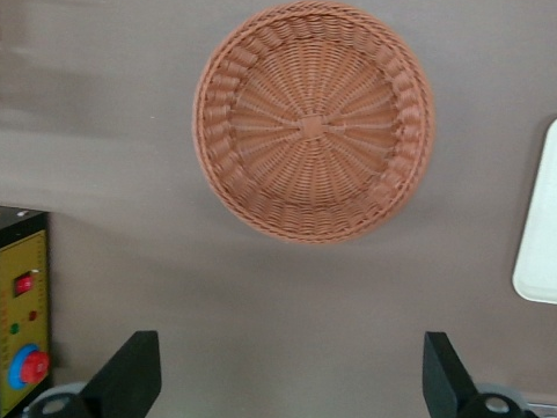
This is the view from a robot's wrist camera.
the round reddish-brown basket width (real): 289 millimetres
